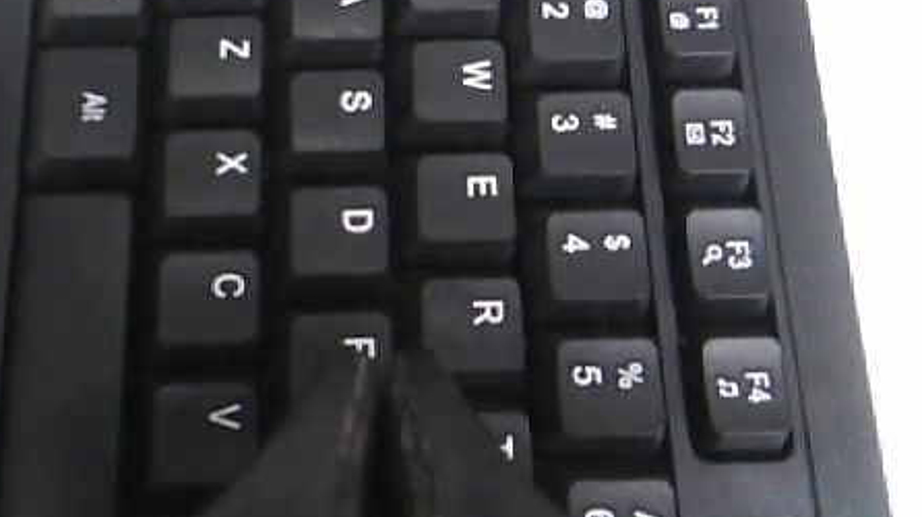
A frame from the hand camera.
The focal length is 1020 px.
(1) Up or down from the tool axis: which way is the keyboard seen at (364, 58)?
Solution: up
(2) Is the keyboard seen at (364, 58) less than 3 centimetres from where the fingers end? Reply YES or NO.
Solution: NO
